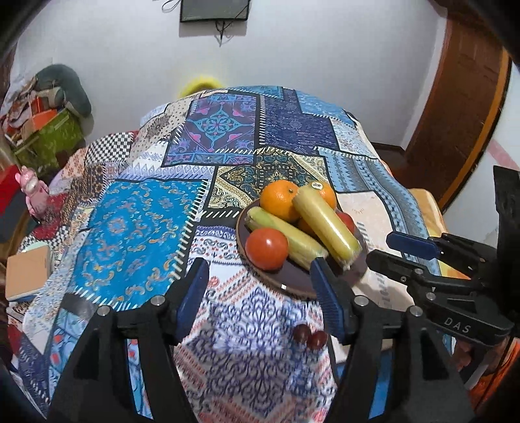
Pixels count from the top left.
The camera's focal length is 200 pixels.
Input: What's the actual width across the tomato at pixel (266, 244)?
A. 17 mm
B. 28 mm
C. 11 mm
D. 46 mm
Output: D
Input: How far is the dark brown plate at pixel (293, 279) located from the tomato at pixel (266, 244)?
A. 130 mm
B. 28 mm
C. 281 mm
D. 60 mm
Output: D
